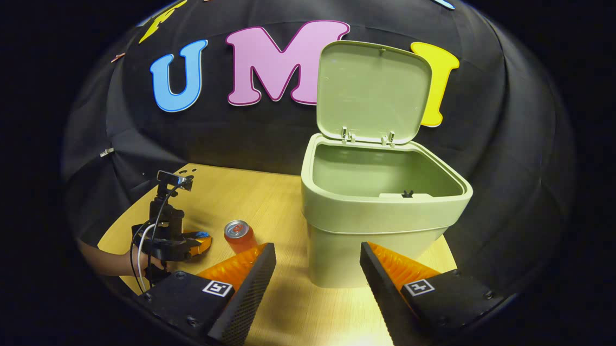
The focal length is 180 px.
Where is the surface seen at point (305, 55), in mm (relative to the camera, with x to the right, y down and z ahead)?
(-11, -344, 354)

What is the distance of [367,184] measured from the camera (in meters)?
0.359

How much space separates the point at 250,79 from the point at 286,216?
46.7 cm

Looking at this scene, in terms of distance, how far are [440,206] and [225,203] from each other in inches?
22.67

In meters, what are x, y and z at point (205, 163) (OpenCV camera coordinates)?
(-0.492, -0.053, 0.727)

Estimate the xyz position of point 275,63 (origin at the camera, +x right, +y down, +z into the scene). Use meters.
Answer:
(-0.092, -0.332, 0.375)

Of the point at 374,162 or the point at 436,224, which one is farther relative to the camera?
the point at 374,162

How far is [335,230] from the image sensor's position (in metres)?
0.149

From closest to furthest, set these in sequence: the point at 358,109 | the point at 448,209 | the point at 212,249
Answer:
the point at 448,209, the point at 358,109, the point at 212,249

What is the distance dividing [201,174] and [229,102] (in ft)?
1.353

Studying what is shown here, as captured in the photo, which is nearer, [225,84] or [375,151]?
[375,151]

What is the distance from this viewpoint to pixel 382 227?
14.2 centimetres

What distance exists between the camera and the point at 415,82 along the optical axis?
204 millimetres

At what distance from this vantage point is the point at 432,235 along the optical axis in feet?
0.499

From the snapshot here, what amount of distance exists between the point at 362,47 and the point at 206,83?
480 millimetres

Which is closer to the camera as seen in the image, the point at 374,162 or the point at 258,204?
the point at 374,162

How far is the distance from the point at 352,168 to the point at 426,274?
0.278 m

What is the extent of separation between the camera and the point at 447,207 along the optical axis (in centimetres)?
12.5

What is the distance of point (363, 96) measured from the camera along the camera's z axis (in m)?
0.238

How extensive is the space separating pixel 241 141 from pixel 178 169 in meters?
0.480

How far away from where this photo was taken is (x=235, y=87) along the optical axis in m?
0.429

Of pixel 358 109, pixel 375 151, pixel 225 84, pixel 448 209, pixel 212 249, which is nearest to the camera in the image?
pixel 448 209

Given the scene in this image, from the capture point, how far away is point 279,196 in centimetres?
58.3
